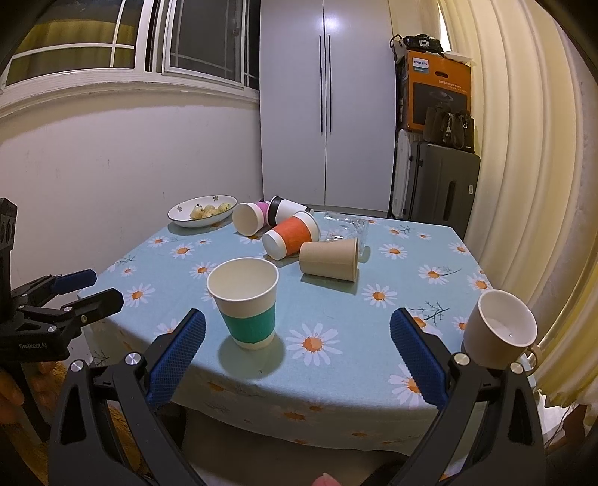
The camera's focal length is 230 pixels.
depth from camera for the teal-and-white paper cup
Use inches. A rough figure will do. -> 8
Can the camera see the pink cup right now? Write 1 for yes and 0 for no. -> 1
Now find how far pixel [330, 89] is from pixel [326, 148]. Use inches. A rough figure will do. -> 18
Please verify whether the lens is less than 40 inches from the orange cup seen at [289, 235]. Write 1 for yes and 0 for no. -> 1
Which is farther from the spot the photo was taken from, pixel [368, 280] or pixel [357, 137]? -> pixel [357, 137]
